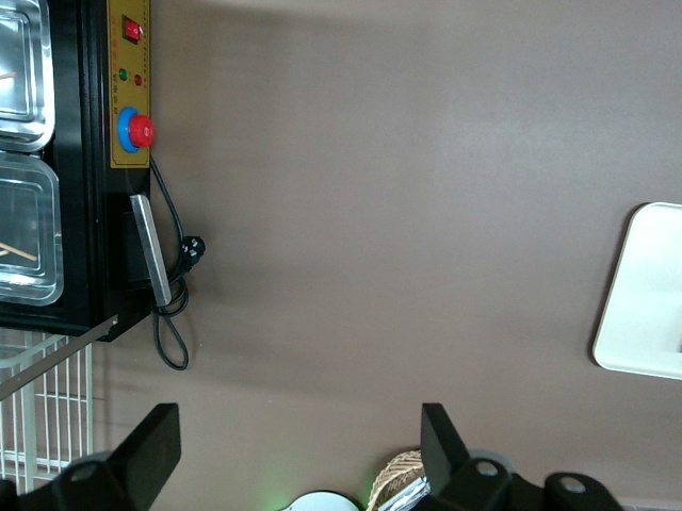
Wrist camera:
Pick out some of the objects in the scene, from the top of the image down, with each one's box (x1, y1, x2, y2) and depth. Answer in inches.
black machine with yellow panel: [0, 0, 153, 340], 18.5 in
clear plastic container: [0, 153, 63, 306], 19.6 in
white tray: [594, 202, 682, 379], 23.7 in
white wire basket: [0, 329, 94, 494], 27.9 in
wicker basket: [367, 450, 424, 511], 25.4 in

